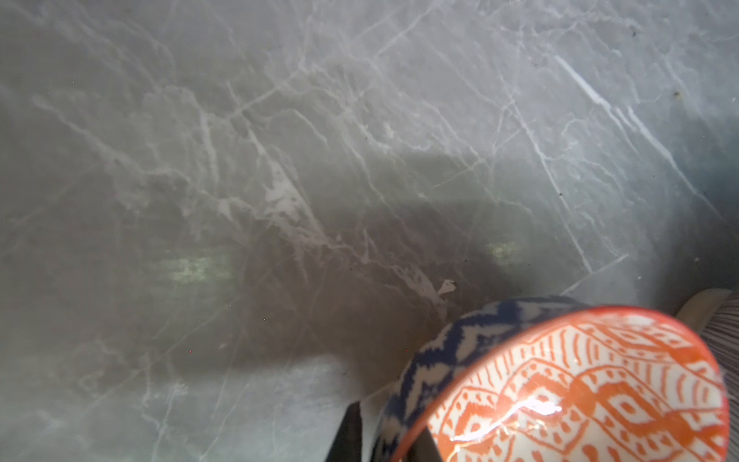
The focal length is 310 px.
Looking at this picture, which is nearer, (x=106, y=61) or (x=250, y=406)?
(x=106, y=61)

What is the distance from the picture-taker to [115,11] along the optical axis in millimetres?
91

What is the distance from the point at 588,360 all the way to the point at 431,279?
68mm

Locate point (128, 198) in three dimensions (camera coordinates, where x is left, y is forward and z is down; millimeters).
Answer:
(73, 100, -9)

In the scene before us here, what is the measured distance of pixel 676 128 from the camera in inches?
5.25

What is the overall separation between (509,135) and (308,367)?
0.114 m

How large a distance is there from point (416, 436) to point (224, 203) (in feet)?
0.279

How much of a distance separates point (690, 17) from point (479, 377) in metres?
0.163

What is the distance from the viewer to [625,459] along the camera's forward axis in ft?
0.364

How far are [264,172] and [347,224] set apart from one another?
0.104ft

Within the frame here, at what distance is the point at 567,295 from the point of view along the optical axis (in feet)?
0.455

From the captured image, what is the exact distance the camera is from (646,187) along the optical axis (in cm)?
13.6

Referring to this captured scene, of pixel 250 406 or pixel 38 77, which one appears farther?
pixel 250 406

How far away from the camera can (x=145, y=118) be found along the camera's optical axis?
9.7 centimetres

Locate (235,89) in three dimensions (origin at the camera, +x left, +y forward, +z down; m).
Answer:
(0.041, 0.100, -0.040)

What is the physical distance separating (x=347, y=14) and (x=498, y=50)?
0.055 meters

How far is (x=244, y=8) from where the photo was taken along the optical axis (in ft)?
0.316

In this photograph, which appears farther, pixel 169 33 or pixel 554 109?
pixel 554 109

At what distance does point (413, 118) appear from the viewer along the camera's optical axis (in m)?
0.111

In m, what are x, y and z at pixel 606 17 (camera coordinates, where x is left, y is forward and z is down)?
(-0.091, 0.118, -0.076)

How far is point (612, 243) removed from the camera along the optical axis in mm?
138
